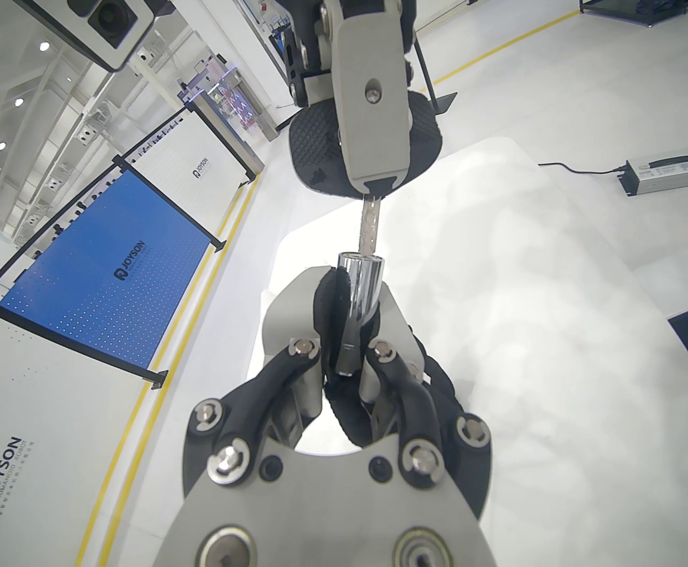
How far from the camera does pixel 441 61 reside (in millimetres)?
2592

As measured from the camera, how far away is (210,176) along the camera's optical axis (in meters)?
3.08

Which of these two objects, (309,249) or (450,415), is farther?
(309,249)

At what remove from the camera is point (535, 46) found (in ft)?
5.94

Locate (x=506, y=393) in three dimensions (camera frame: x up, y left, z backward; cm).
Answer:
(-11.6, -19.5, -27.4)

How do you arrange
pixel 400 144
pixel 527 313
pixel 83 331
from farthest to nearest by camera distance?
1. pixel 83 331
2. pixel 527 313
3. pixel 400 144

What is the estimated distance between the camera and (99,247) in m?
1.83

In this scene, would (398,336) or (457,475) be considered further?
(398,336)

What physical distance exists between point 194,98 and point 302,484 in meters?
4.30

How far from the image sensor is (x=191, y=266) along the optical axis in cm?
250.7

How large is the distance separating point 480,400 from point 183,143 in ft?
11.77

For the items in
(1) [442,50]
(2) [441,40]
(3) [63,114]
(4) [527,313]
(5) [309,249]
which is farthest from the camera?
(3) [63,114]

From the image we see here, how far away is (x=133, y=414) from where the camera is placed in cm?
186.2

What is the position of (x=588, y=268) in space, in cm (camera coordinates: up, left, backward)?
(2.4, -31.5, -29.4)

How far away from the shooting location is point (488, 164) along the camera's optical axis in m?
0.48

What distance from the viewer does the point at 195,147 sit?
296.9 centimetres

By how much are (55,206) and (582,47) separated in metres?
6.10

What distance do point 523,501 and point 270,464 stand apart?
0.29m

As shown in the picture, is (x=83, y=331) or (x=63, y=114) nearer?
(x=83, y=331)

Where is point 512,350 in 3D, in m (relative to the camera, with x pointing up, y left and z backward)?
(-0.074, -0.215, -0.294)

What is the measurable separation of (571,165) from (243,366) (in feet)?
6.42

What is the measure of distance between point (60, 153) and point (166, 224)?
3.18 meters

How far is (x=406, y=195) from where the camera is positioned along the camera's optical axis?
0.56 metres
